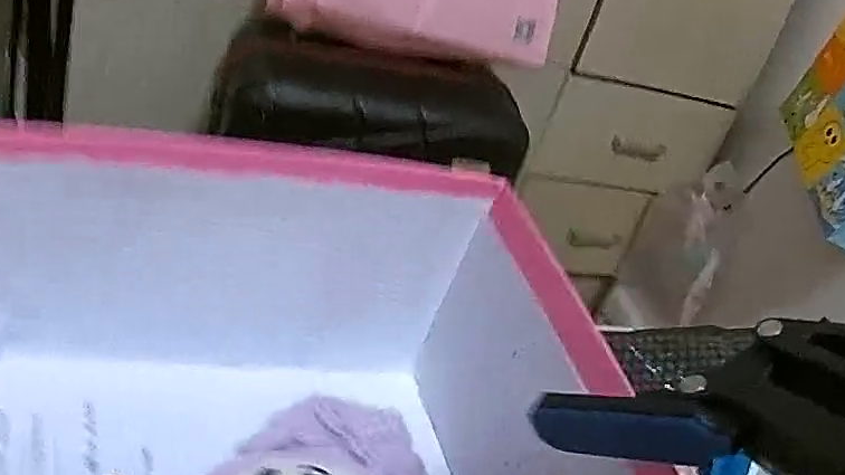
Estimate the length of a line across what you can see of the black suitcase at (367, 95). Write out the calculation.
True size: about 35.4 cm
Endpoints: (217, 73), (522, 119)
Size in the image = sqrt((522 - 217)^2 + (119 - 73)^2) = 308 px
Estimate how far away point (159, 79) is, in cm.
104.1
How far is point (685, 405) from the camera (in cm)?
19.3
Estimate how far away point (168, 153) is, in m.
0.273
